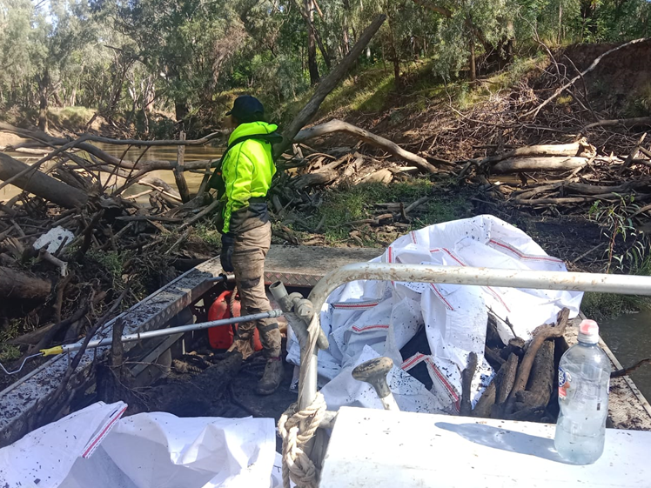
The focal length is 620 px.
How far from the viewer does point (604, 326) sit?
17.3ft

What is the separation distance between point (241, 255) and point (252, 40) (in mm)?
26665

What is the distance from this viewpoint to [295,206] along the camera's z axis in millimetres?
8311

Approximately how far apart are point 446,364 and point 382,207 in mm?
5133

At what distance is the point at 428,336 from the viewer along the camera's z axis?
3.42m

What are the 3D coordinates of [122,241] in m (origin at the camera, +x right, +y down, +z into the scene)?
(-1.92, -0.02, 5.91)

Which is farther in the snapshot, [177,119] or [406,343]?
[177,119]

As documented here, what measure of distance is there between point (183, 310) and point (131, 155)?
1589 cm

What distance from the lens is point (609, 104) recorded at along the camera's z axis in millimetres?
14530

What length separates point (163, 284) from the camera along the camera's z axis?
216 inches

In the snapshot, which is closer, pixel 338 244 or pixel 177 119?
pixel 338 244

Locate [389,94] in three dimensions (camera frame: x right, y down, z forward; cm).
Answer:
(204, -475, 1948)

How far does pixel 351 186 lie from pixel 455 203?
66.4 inches

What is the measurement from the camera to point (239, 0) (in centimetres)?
2866

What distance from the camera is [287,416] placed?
155 centimetres

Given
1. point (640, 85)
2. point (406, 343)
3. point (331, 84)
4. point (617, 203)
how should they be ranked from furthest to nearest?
point (640, 85) > point (331, 84) > point (617, 203) > point (406, 343)

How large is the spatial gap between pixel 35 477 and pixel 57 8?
60.7 metres

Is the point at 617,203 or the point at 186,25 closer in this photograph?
the point at 617,203

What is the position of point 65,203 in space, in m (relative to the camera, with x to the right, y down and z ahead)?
(-2.70, -0.43, 6.52)

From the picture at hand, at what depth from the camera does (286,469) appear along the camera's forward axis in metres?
1.45

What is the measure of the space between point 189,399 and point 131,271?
191 centimetres

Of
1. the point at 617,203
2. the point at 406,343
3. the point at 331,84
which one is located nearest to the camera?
the point at 406,343

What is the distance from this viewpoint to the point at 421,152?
11.5m
